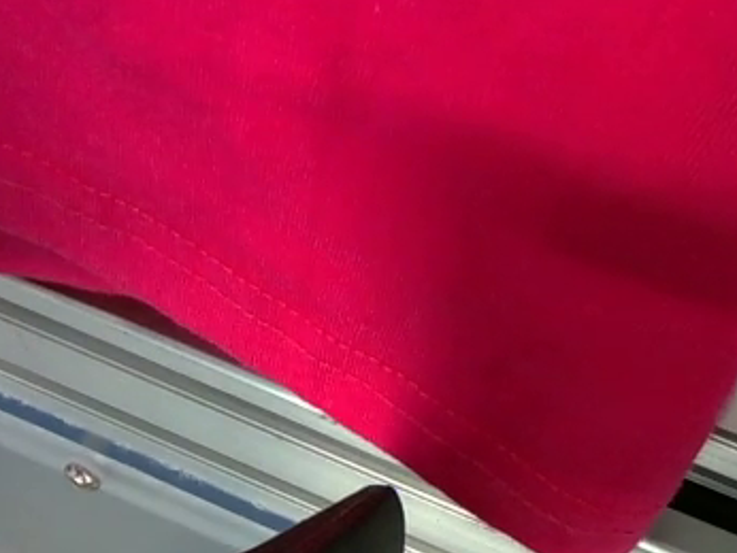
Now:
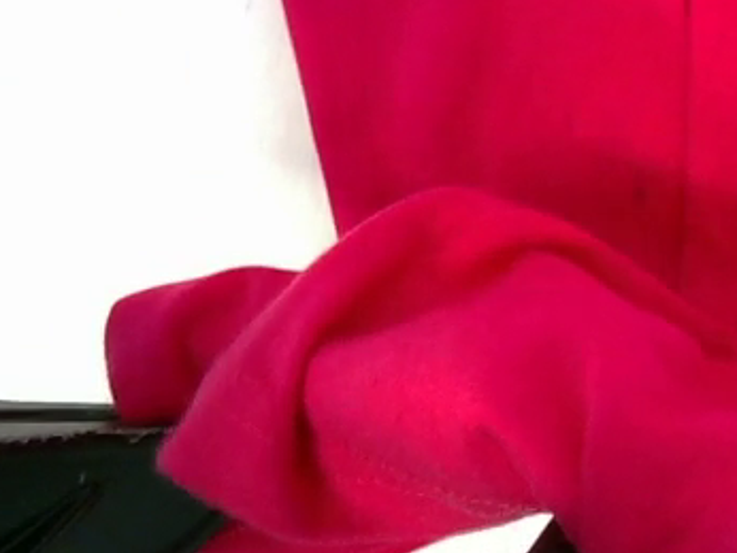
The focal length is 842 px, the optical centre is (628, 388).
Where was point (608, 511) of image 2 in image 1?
moved
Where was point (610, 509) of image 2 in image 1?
moved
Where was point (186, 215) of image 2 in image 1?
out of view
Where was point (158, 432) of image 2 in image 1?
out of view
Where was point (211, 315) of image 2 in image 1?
out of view
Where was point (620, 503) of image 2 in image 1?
moved
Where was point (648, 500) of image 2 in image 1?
moved
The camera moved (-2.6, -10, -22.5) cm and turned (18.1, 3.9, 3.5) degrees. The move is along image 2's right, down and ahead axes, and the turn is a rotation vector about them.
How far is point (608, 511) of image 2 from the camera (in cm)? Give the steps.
Same point in image 1: it moved, so can't triangulate
Depth ≈ 11.0 cm
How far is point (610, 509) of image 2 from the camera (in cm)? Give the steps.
Same point in image 1: it moved, so can't triangulate
Depth ≈ 11.0 cm
